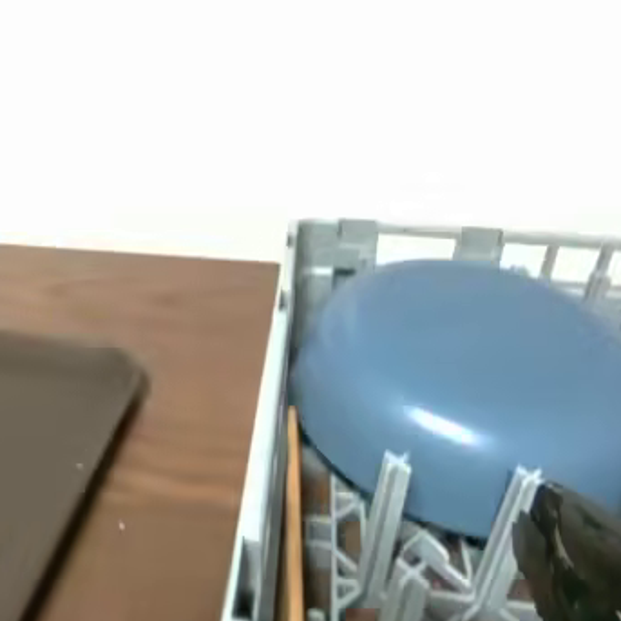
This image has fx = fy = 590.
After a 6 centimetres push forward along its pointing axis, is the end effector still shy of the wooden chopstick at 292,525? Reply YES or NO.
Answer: YES
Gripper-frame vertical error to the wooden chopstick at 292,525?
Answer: down: 12.2 centimetres
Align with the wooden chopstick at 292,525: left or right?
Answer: right
